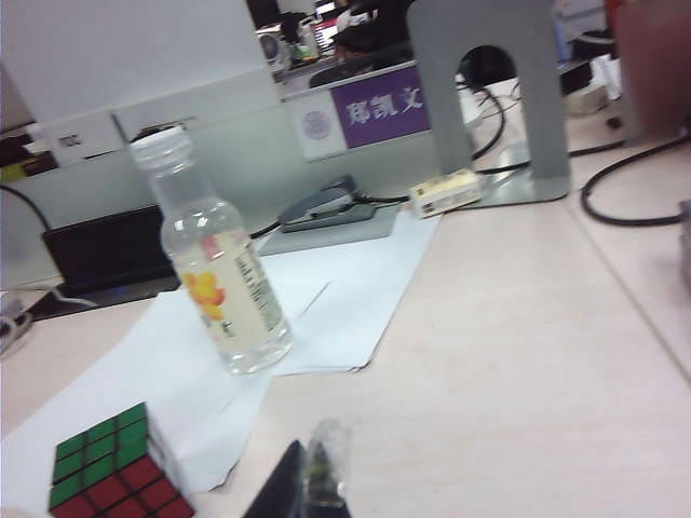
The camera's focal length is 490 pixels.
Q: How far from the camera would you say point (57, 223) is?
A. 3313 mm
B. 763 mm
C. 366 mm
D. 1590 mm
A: B
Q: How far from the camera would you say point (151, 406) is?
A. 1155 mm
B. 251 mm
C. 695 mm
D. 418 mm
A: D
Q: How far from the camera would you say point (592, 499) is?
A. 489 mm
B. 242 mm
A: B
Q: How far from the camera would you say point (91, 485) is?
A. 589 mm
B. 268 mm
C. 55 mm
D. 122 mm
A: B
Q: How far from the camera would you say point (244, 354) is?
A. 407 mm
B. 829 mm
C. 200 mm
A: A
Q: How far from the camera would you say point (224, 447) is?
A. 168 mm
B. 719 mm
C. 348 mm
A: C
